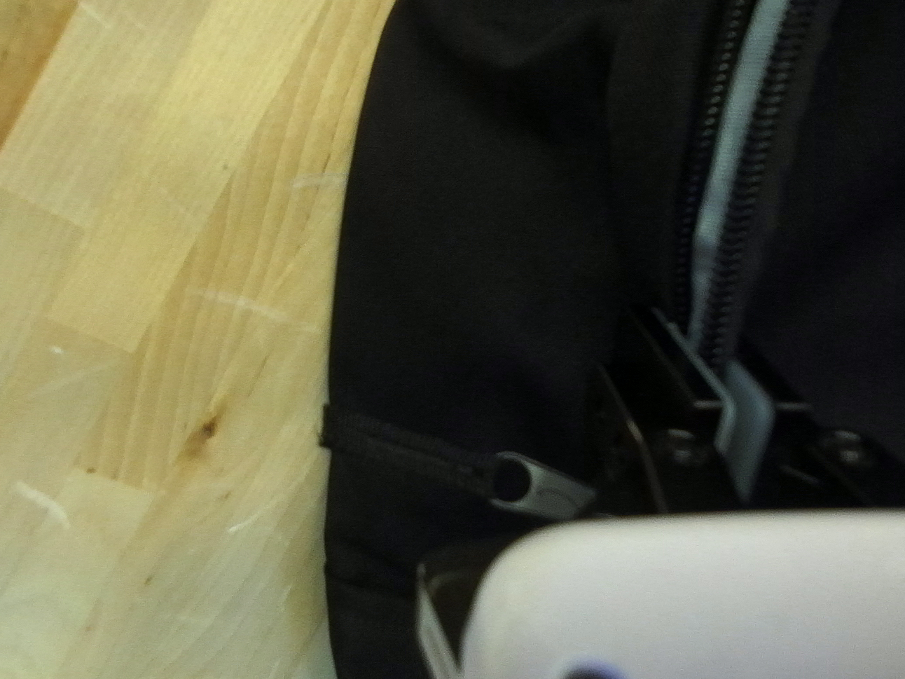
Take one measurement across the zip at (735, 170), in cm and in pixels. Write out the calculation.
Physical span ≈ 1.4 cm
Edge pixels: (689, 159), (764, 178)
Apparent span = √((764 − 689)² + (178 − 159)²) = 77 px
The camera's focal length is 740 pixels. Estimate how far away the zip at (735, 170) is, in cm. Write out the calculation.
Depth = focal length × physical span ÷ apparent span = 740 × 1.4 ÷ 77 = 13.5 cm
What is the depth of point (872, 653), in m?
0.066
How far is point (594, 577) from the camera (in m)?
0.074
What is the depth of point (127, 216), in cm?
21.5
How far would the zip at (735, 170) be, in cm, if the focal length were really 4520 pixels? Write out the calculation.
Depth = focal length × physical span ÷ apparent span = 4520 × 1.4 ÷ 77 = 82.2 cm
